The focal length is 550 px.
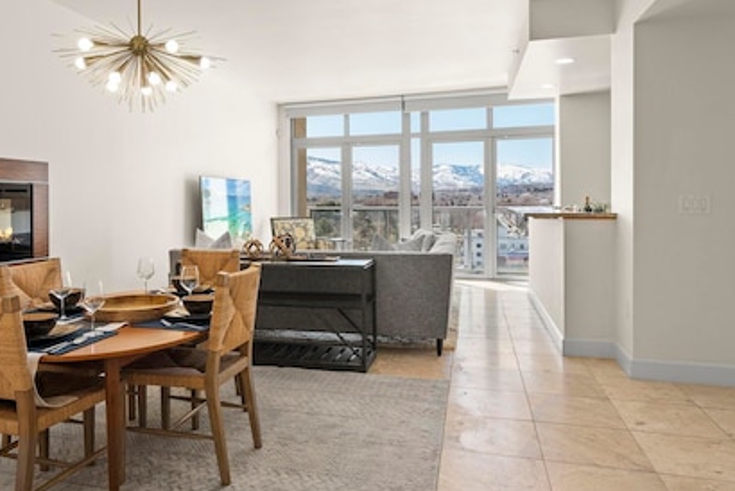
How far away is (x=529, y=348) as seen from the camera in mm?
4679

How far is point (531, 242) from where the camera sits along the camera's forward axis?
6.50 m

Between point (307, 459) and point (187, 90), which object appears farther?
point (187, 90)

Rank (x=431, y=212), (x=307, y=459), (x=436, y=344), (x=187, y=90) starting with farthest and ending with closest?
(x=431, y=212), (x=187, y=90), (x=436, y=344), (x=307, y=459)

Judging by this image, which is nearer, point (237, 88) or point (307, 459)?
point (307, 459)

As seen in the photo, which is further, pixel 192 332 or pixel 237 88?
pixel 237 88

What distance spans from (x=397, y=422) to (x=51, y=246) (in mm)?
2808

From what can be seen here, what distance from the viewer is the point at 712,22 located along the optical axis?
3669 millimetres

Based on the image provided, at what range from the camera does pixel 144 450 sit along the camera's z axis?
8.71ft

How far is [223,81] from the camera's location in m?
6.70

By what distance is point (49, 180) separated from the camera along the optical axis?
12.5 feet

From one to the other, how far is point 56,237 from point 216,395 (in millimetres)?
2433

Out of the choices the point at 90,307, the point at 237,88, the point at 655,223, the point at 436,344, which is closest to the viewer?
the point at 90,307

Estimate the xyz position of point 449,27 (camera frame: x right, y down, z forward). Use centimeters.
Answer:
(74, -202, 504)

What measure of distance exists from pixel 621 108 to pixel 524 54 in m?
1.01

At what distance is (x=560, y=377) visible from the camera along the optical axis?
3.94 metres

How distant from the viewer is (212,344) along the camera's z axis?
2.27m

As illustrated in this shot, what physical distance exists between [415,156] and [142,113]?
4736 millimetres

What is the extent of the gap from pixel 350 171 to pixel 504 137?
7.99 feet

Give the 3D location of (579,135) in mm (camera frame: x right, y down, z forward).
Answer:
(2328, -1243, 6320)

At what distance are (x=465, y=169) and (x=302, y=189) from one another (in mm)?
2662

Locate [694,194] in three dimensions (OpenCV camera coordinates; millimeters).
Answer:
(2090, -344, 3787)

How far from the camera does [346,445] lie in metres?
2.79
